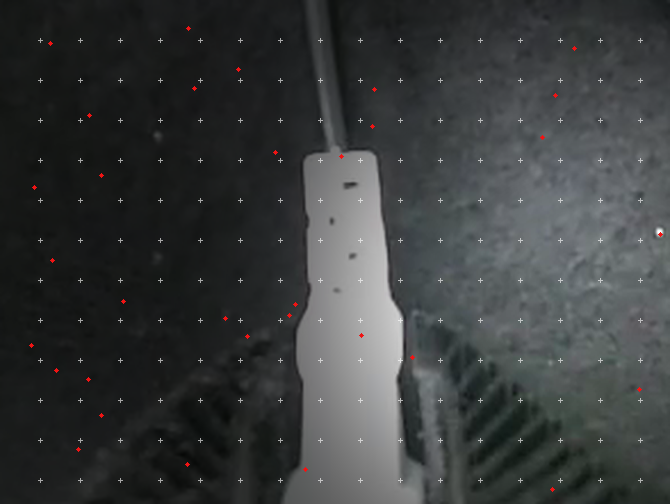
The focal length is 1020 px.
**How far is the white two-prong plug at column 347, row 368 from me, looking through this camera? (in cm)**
about 11.9 centimeters

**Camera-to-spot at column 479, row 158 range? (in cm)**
about 12.2 centimeters

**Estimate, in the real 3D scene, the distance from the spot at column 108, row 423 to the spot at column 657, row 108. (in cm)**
about 8.3 centimeters

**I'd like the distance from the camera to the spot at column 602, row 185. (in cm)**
about 12.2 centimeters

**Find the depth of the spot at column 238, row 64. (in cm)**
about 12.2 centimeters

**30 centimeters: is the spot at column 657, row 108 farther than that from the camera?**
no

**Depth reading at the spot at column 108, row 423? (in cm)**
about 14.3 centimeters

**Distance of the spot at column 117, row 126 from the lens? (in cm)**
about 12.7 centimeters

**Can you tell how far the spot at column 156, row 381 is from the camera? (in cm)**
about 14.0 centimeters

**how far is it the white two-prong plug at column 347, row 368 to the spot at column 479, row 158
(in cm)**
about 2.9 centimeters

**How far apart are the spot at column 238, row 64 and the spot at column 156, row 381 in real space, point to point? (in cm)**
about 4.4 centimeters

